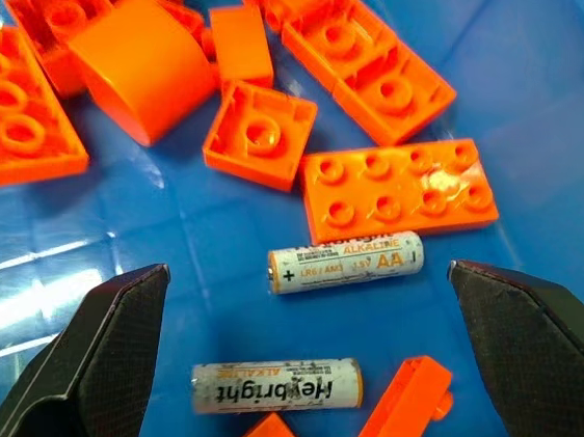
<question>Tell me how far into the scene the flat eight-stud brick sits, measured from the camera.</question>
<answer>130 millimeters.</answer>
<question>length the flat eight-stud brick please</question>
<answer>62 millimeters.</answer>
